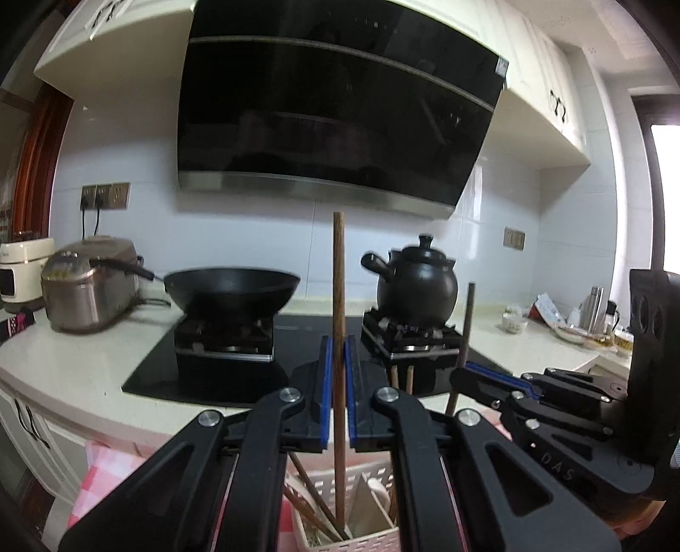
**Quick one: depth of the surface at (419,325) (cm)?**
60.2 centimetres.

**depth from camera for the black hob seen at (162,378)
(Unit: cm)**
35.4 centimetres.

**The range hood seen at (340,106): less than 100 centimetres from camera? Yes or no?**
Yes.

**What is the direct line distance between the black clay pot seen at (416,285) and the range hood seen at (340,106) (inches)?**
19.4 inches.

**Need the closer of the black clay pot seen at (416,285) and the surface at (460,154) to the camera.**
The black clay pot seen at (416,285).

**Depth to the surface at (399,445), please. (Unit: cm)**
6.1 centimetres.

